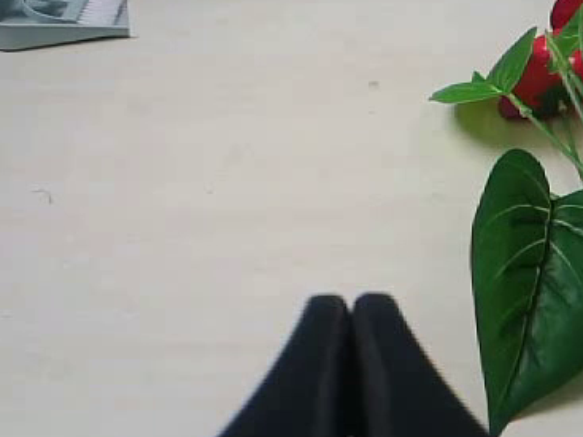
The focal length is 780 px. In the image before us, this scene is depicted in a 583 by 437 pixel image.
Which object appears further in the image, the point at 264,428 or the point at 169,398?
the point at 169,398

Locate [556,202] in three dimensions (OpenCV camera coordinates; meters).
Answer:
(0.113, -0.007, 0.328)

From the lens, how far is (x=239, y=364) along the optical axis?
0.34 m

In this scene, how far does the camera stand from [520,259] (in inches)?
12.34

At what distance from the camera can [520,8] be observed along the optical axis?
566 millimetres

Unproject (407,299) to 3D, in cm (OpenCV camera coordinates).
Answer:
(5.2, 3.6, 35.4)

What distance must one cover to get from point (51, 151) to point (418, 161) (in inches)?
8.45

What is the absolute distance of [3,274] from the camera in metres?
0.39

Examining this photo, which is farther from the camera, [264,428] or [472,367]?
[472,367]

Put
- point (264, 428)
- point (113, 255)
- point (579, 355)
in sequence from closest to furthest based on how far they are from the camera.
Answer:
point (264, 428) < point (579, 355) < point (113, 255)

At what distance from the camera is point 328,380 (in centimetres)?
9.2

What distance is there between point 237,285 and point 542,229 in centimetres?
14.1

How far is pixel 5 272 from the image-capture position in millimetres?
393

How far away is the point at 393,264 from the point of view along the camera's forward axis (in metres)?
0.37

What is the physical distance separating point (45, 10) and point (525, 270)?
0.41 m

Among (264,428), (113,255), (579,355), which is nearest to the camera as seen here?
(264,428)

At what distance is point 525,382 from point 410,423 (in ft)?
0.77

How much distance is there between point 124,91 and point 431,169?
21.5 cm

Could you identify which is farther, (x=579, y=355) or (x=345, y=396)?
(x=579, y=355)

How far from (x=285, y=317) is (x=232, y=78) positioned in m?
0.22

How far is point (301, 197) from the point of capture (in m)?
0.42

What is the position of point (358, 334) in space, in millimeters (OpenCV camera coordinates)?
(9, 15, 102)

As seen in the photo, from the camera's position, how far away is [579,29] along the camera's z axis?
0.42 m
